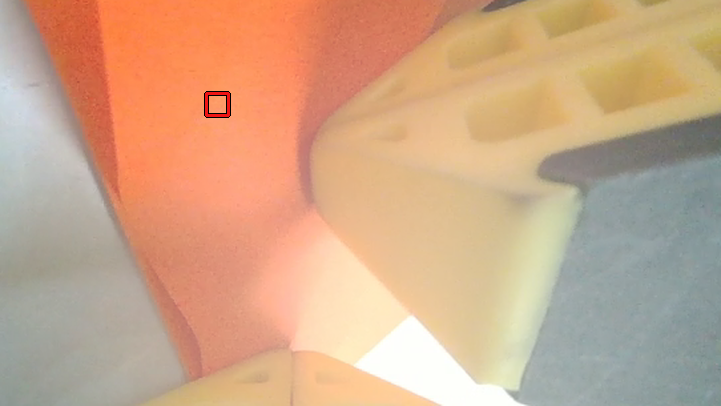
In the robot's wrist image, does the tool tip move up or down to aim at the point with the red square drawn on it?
Up
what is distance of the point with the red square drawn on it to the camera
2.7 inches
